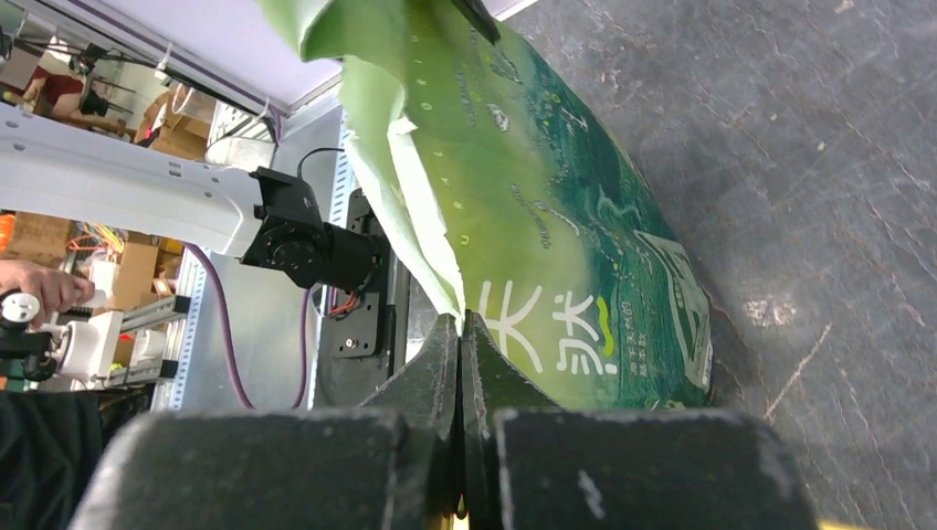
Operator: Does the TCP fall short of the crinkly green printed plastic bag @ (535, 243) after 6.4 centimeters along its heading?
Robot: no
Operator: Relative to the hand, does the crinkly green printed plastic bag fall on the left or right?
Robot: right
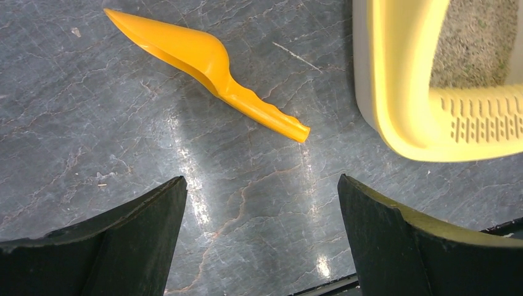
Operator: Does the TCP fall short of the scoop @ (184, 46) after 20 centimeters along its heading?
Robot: no
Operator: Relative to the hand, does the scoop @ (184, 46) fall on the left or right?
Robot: left
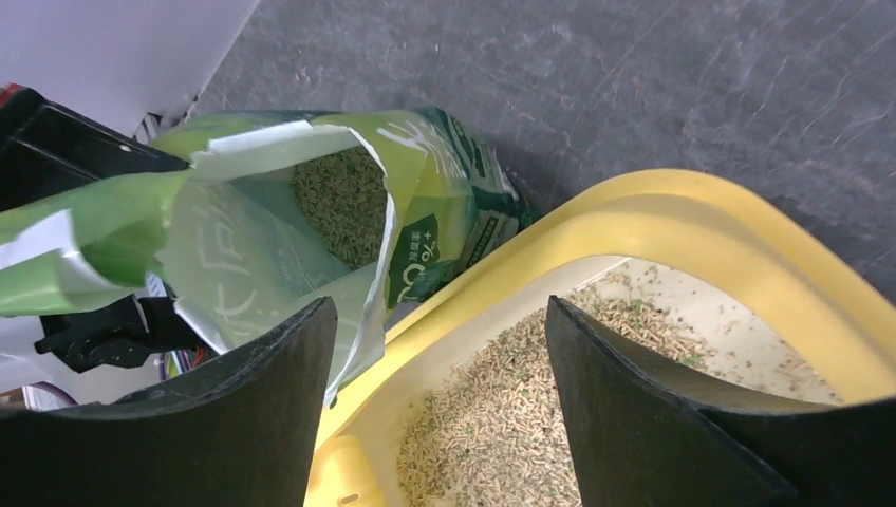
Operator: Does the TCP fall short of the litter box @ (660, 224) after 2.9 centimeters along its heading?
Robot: no
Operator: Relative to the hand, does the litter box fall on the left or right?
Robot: right
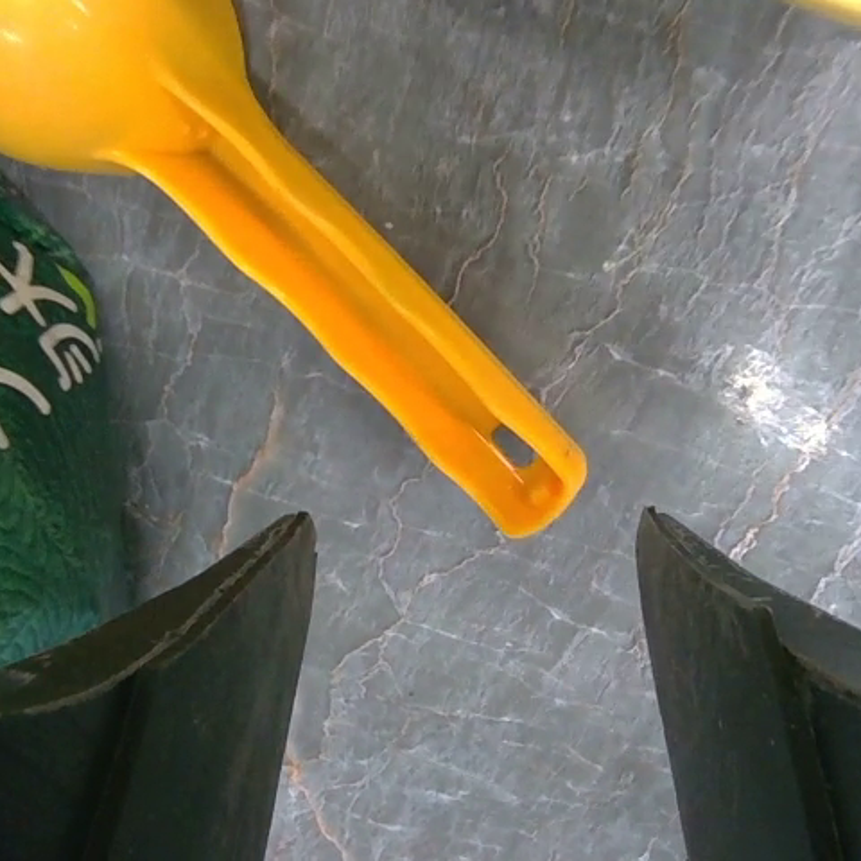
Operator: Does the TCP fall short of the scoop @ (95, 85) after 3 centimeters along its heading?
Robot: yes
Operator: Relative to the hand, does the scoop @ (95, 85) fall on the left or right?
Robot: left
